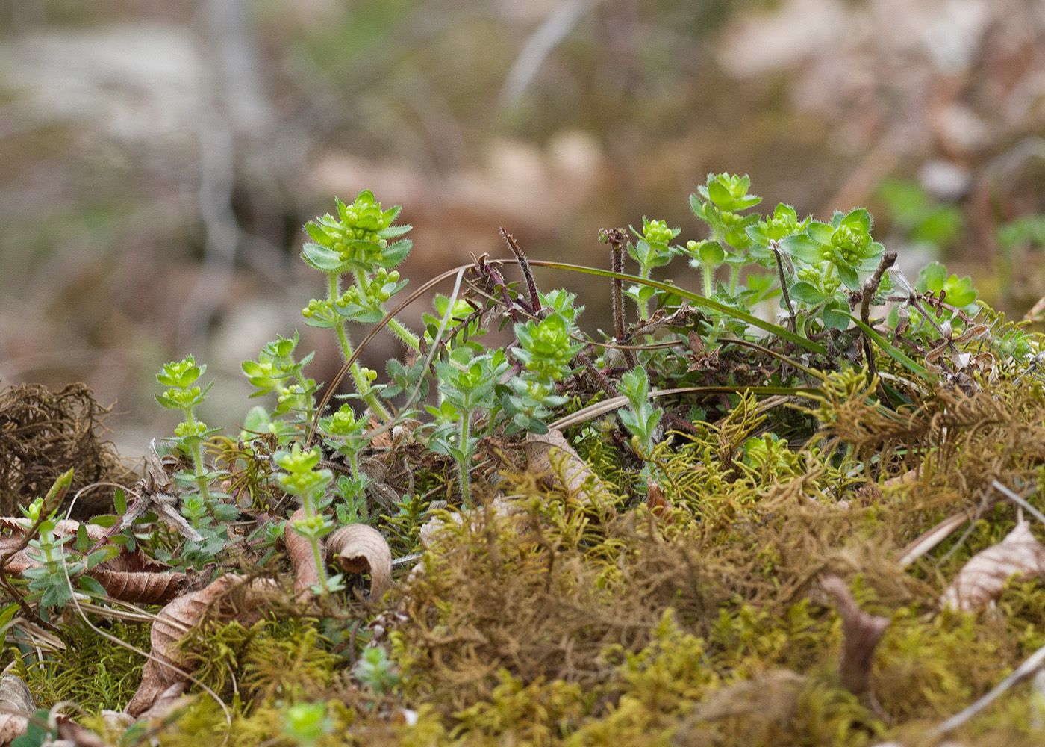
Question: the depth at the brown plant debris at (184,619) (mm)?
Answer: 231 mm

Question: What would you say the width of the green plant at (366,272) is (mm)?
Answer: 19 mm

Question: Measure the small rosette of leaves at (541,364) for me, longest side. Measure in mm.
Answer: 28 mm

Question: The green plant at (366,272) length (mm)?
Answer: 43 mm

